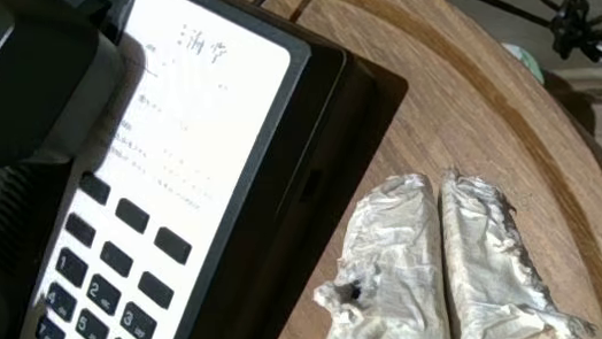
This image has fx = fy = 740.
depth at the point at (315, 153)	10.0 inches
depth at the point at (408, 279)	3.6 inches
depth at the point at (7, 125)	10.5 inches
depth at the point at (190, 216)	10.0 inches
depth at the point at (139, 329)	10.4 inches
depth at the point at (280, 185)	9.8 inches
